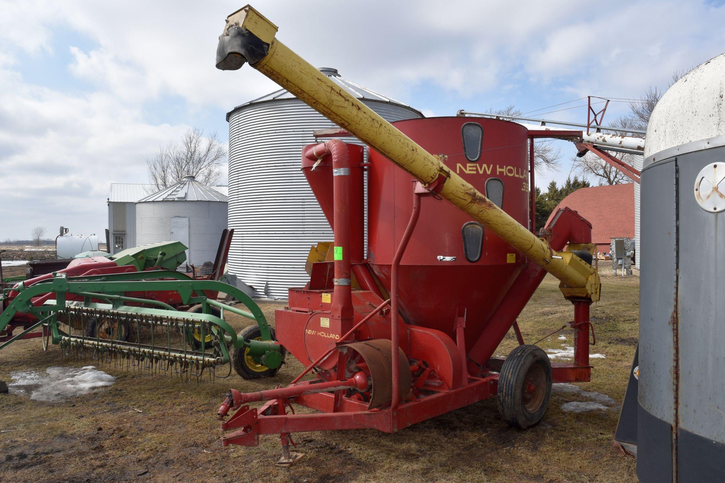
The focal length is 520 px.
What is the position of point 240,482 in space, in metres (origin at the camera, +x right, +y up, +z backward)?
(-0.90, -1.77, -3.80)

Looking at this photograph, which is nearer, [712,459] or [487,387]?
[712,459]

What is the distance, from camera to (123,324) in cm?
642

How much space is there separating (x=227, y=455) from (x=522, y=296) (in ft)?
10.4

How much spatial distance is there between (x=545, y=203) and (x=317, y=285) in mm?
30651

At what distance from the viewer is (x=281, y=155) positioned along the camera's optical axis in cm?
1530

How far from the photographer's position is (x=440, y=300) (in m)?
4.83

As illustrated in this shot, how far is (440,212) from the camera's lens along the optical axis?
184 inches

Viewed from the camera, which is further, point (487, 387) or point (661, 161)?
point (487, 387)

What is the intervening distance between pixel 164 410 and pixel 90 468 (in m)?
1.42

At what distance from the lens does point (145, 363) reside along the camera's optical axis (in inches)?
247

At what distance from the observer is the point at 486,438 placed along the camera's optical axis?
4.69m

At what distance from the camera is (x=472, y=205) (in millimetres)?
3934

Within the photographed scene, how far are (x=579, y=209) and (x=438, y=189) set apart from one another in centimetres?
3401

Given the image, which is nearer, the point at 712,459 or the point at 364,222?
the point at 712,459

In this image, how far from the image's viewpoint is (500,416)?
5.31 m

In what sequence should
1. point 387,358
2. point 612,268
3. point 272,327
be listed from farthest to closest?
point 612,268
point 272,327
point 387,358

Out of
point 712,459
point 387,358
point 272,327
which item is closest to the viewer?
point 712,459

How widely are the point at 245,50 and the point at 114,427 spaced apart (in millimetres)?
4029

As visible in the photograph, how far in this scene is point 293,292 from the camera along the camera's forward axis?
5.23 metres

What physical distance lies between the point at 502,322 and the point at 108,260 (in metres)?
7.50

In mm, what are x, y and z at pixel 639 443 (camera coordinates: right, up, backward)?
(1727, -1262, -3240)

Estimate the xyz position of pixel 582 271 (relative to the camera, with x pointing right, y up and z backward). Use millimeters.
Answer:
(2261, -312, -5344)
